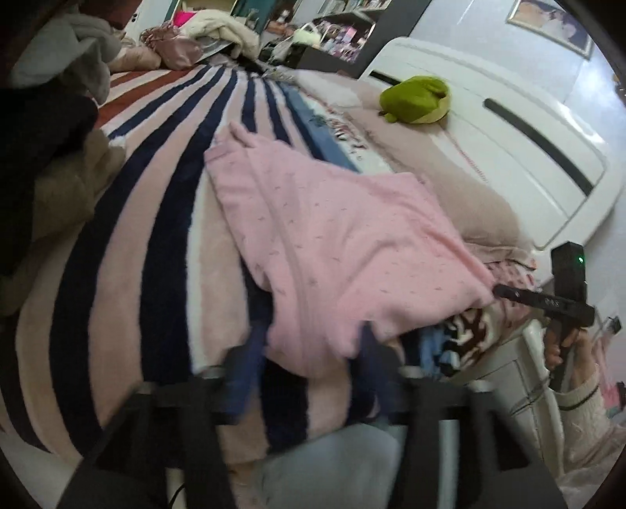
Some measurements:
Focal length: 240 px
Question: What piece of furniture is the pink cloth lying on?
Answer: A bed

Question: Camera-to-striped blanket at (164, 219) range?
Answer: The striped blanket at (164, 219) sits about 17.5 cm away.

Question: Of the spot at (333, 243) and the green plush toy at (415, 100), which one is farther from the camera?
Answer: The green plush toy, by depth.

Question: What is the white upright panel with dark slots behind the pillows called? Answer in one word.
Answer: Headboard

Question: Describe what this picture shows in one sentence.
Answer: A pink cloth is spread out on a striped cover in a bedroom, with black gripper jaws in front and a person's hand holding a black device on the right.

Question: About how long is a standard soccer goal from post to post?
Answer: About 7.3 metres (24 feet)

